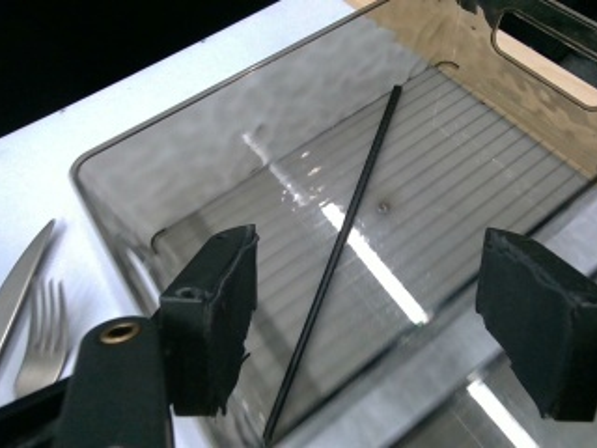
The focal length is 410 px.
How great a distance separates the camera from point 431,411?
18.8 cm

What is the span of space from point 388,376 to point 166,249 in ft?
0.49

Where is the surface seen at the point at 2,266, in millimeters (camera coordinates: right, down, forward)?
(-184, 26, 266)

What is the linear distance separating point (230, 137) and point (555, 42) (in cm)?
19.6

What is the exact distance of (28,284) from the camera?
0.25 m

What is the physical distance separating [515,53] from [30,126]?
0.36m

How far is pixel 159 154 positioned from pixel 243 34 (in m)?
0.18

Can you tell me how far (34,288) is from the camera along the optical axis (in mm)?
252

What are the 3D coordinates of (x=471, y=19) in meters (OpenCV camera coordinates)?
(0.118, -0.139, 0.267)

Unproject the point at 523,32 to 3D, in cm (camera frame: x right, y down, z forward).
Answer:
(14.6, -12.4, 25.1)

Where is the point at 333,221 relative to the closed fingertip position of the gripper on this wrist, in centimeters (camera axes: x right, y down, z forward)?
(0.4, -0.8, 13.6)

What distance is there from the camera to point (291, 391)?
0.665 feet

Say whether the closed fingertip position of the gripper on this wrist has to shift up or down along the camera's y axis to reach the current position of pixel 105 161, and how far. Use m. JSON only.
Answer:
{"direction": "up", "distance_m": 0.037}

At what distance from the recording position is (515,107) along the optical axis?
10.43 inches

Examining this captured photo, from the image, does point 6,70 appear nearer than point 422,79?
No

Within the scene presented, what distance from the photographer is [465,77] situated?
0.948 feet

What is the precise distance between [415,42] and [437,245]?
0.14 meters

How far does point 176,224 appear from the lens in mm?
263

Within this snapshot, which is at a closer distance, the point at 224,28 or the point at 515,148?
the point at 515,148

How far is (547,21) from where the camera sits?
219 mm

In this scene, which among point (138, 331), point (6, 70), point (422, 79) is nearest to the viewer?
point (138, 331)

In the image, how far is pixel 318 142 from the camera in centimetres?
27.9

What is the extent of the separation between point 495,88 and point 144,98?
0.869 ft

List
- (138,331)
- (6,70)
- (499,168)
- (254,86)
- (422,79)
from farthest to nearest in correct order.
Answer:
(6,70) → (422,79) → (499,168) → (254,86) → (138,331)

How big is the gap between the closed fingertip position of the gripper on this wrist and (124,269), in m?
0.10

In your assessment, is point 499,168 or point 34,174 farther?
point 34,174

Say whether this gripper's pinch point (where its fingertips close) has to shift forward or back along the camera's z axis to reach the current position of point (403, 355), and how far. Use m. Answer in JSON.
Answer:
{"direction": "forward", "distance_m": 0.091}
